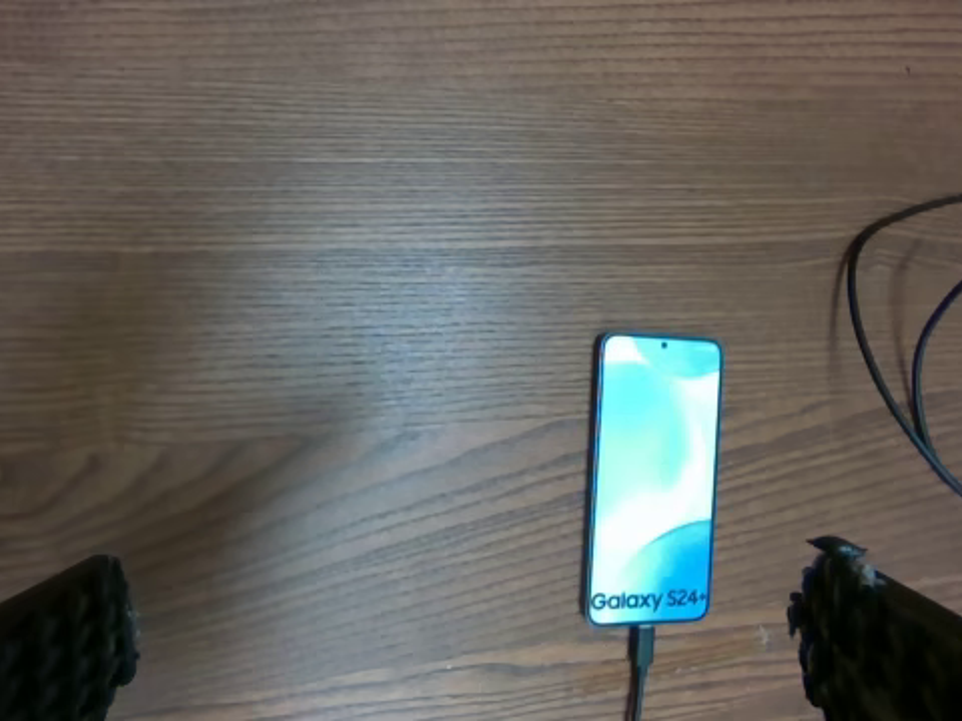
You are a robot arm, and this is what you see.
length the phone near column 656, row 399 please
Answer in metres.

0.157 meters

Work out how far the phone near column 656, row 399 is from the camera's viewpoint. Answer in metres.

0.353 meters

